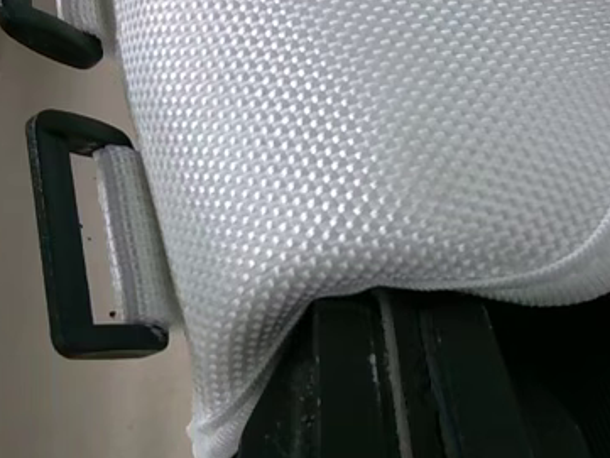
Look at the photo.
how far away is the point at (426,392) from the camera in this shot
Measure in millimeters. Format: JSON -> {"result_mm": 61}
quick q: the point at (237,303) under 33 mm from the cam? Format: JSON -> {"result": false}
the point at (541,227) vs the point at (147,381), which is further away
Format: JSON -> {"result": "point at (147,381)"}
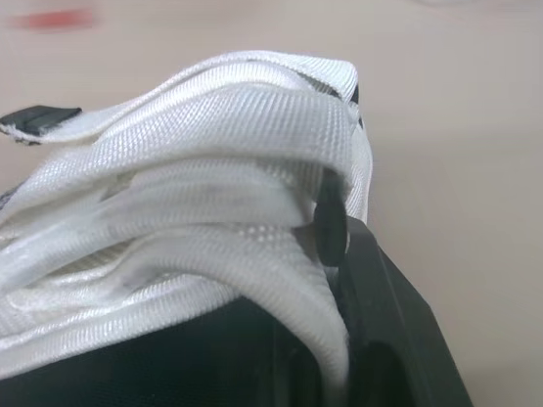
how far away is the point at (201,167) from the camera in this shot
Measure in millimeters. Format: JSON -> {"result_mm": 66}
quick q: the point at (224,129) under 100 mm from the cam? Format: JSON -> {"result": true}
